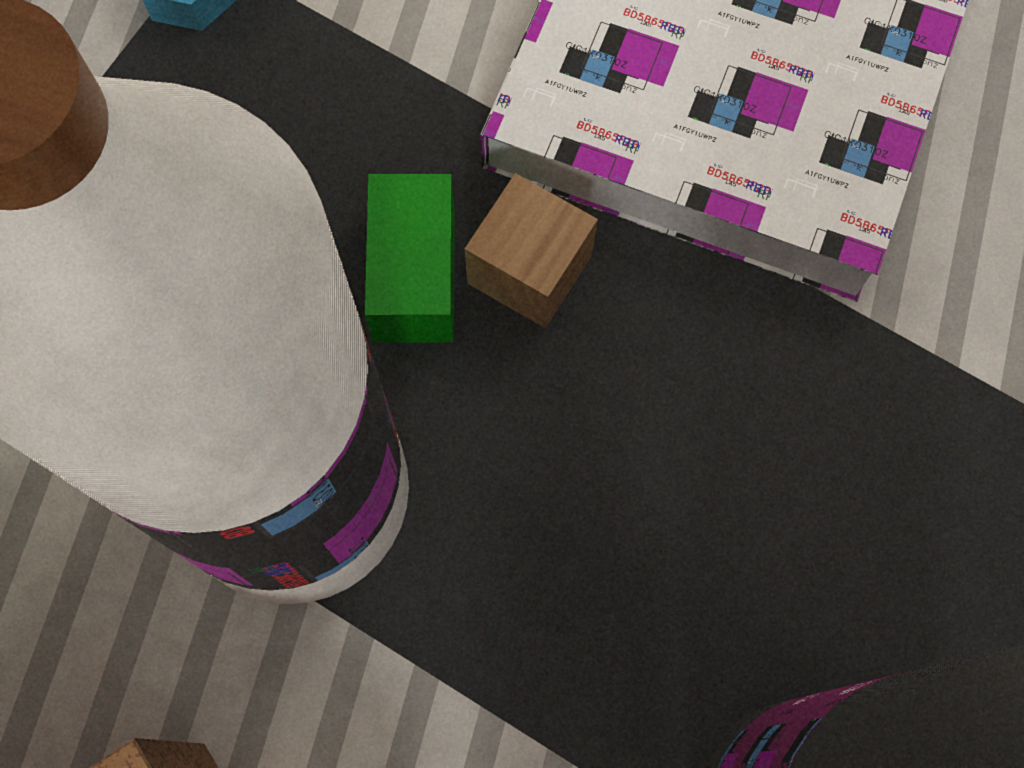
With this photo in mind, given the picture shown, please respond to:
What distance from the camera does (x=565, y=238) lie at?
49.2 centimetres

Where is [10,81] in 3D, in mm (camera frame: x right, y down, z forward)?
(-78, -47, 204)

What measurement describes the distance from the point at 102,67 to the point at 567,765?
342 mm

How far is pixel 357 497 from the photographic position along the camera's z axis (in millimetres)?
395

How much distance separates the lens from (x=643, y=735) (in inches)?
18.78

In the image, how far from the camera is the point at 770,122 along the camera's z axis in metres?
0.512

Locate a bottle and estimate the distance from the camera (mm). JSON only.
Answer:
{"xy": [185, 326], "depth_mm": 248}

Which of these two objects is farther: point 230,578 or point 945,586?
point 945,586

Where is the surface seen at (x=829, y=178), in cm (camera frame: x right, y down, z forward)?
(12.3, -7.9, 50.6)

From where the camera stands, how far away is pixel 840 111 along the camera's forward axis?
20.23 inches

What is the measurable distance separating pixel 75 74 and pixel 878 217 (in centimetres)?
36.3

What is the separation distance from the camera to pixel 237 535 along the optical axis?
0.351 m

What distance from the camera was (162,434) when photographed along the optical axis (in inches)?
10.33

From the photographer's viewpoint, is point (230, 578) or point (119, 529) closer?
point (230, 578)

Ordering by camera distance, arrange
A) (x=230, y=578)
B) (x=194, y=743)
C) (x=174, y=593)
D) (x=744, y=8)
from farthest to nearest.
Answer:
(x=744, y=8)
(x=174, y=593)
(x=194, y=743)
(x=230, y=578)

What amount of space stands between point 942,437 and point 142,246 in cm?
36.3

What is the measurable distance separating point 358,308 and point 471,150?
0.271 ft

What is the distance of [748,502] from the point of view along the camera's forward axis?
50.1 cm
